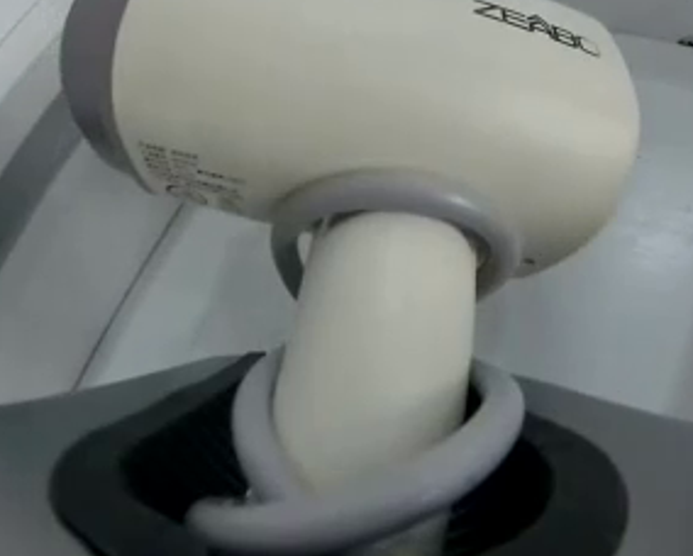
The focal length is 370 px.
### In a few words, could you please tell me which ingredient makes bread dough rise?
Yeast

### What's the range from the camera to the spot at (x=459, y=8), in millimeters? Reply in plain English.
Looking through the camera, the spot at (x=459, y=8) is about 68 mm away.

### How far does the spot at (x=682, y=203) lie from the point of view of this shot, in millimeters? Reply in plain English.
Seen from the camera, the spot at (x=682, y=203) lies at a depth of 101 mm.

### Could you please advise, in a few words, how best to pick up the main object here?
Grip its handle and lift gently

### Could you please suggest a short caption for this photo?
Cream hair dryer with a grey looped support

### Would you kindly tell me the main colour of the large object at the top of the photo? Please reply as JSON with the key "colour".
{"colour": "cream"}

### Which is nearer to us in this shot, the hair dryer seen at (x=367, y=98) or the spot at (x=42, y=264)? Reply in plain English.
When the hair dryer seen at (x=367, y=98) and the spot at (x=42, y=264) are compared by distance to the camera, the closer is the hair dryer seen at (x=367, y=98).

